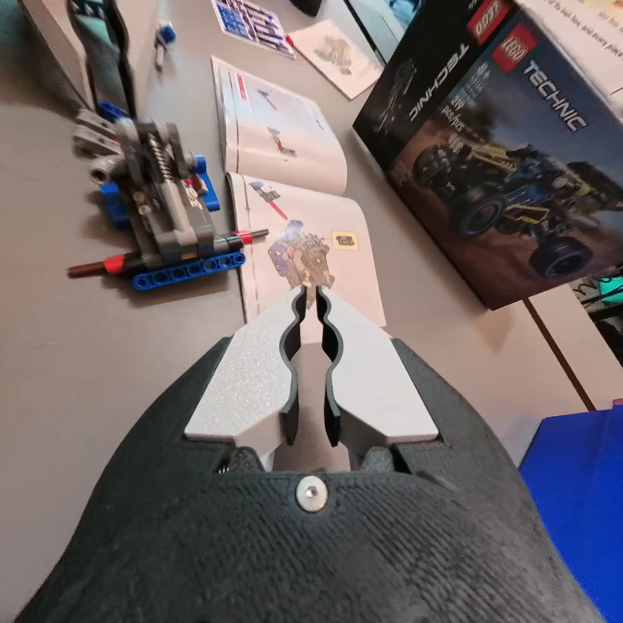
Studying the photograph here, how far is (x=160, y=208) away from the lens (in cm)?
13.1

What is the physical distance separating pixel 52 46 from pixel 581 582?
0.373 meters

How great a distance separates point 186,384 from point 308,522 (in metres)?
0.049

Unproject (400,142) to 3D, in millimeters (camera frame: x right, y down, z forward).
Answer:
(90, -169, 262)

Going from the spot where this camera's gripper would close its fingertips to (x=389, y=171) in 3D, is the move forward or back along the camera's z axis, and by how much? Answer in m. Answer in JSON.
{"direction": "forward", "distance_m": 0.129}

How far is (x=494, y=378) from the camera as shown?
0.799 ft

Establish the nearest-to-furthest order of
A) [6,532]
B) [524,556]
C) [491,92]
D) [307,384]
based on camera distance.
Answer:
[524,556] < [6,532] < [307,384] < [491,92]

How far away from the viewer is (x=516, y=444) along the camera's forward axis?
223 millimetres

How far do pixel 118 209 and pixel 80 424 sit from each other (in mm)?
105

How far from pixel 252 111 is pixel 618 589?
35.3 centimetres

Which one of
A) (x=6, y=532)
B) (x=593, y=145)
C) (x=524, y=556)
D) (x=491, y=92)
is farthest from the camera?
(x=491, y=92)

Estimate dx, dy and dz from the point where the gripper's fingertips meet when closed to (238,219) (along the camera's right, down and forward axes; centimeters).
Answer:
(-4.7, -4.4, 1.4)

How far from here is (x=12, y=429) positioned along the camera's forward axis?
99 millimetres

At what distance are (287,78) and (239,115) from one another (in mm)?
127

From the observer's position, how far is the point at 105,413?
113 mm

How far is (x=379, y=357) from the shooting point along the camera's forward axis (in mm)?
87

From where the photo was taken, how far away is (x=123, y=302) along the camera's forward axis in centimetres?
13.2

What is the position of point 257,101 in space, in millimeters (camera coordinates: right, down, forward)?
(-47, -182, 226)

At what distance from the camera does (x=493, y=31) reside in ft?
0.616

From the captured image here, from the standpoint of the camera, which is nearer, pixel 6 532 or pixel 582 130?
pixel 6 532

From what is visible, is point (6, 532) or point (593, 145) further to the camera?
point (593, 145)

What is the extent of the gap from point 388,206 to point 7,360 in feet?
0.963

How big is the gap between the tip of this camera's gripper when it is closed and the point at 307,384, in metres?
0.059

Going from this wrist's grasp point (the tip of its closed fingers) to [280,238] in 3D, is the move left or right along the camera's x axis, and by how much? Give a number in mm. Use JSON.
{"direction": "left", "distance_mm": 21}

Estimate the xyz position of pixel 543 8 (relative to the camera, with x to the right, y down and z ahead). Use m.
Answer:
(0.230, -0.300, 0.259)

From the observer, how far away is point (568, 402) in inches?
11.19

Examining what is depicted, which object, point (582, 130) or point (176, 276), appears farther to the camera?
point (582, 130)
